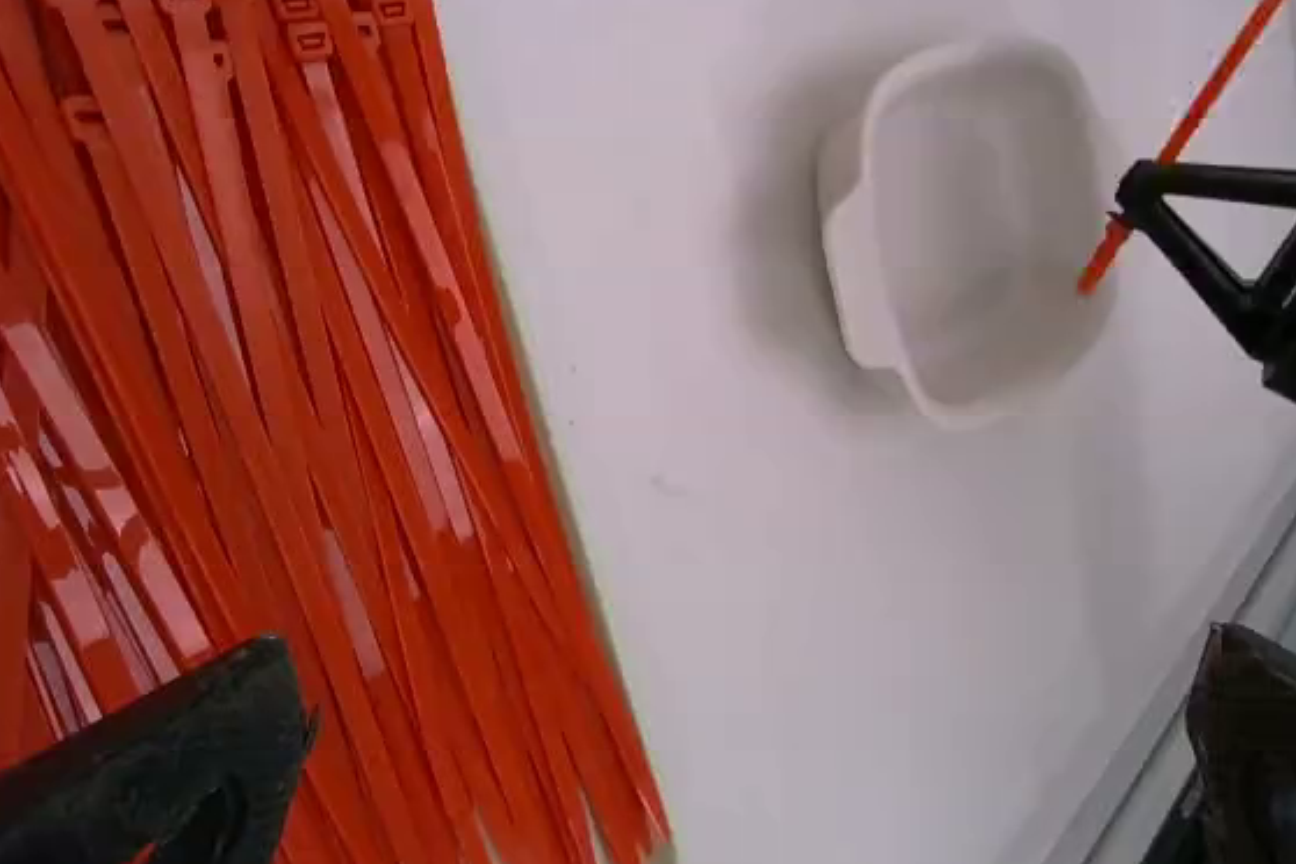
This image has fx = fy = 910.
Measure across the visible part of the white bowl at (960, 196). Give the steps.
True span ~ 14.6 cm
Edge pixels: (954, 47), (981, 420)
Span in the image = sqrt((981 - 954)**2 + (420 - 47)**2) = 374 px
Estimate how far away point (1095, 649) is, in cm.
50.9
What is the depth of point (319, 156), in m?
0.209
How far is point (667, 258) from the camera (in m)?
0.299
